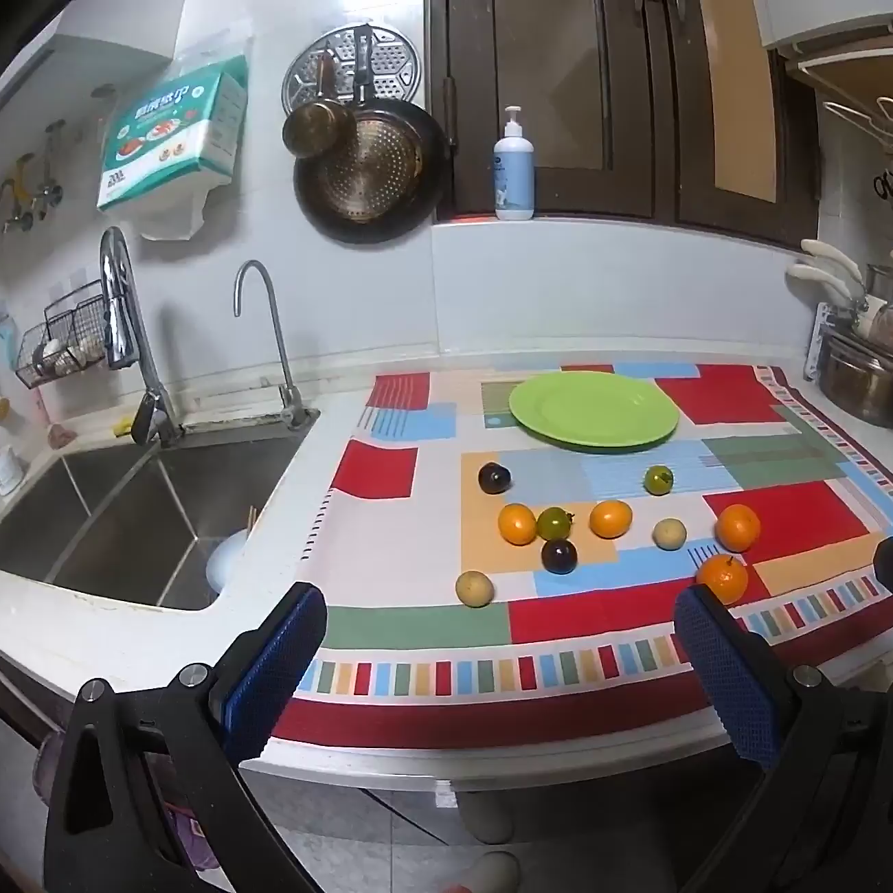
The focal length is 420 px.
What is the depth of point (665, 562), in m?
0.319
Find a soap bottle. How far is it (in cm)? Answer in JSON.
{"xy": [514, 153], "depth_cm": 48.0}
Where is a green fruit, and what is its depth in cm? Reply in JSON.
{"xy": [556, 522], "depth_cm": 33.6}
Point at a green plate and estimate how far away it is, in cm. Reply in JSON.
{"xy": [571, 407], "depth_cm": 54.9}
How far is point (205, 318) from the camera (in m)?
0.557
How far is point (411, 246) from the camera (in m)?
0.546
